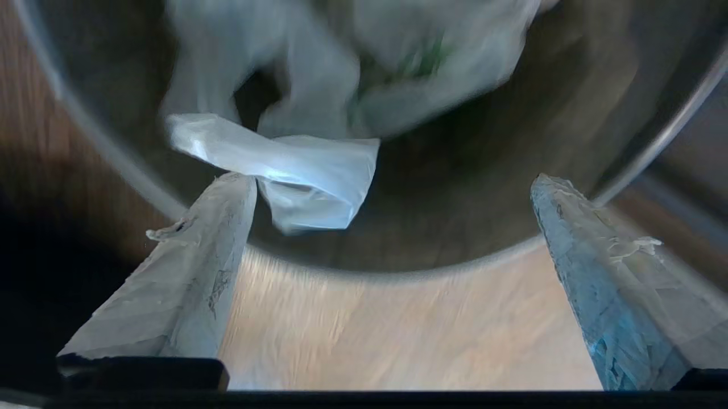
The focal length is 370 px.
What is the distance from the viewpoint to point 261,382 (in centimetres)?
78.5

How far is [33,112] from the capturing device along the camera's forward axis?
36.5cm

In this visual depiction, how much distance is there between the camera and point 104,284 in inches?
17.26

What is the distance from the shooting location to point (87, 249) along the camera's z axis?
478 mm

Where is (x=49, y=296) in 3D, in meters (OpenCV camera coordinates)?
(-0.323, 0.093, 0.372)

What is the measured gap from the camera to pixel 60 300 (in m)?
0.377

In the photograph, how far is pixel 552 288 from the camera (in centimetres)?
69.2

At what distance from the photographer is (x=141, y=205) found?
44.8 cm

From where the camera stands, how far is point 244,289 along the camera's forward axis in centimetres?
62.7

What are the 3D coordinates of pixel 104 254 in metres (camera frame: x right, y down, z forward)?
(-0.348, 0.064, 0.486)

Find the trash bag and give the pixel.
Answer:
(296,165)
